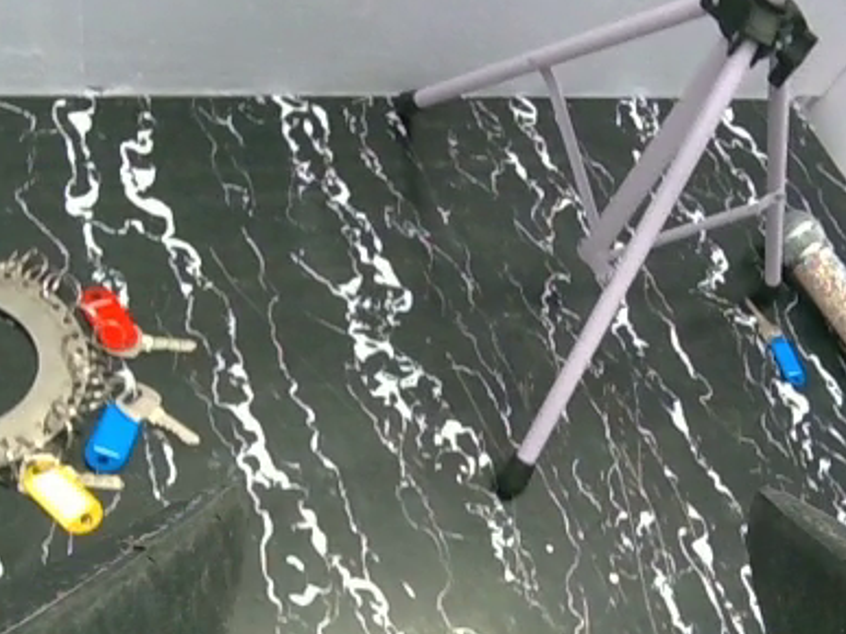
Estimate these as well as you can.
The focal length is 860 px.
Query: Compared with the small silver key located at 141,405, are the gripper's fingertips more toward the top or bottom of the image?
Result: The gripper's fingertips are closer to the bottom edge than the small silver key located at 141,405.
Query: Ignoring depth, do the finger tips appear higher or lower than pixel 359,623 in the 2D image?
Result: The finger tips are higher in the 2D image.
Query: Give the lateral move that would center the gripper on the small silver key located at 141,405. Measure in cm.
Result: Close to 21.8 centimetres left.
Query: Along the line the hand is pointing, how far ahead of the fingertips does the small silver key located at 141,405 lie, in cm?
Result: Something like 24.4 centimetres.
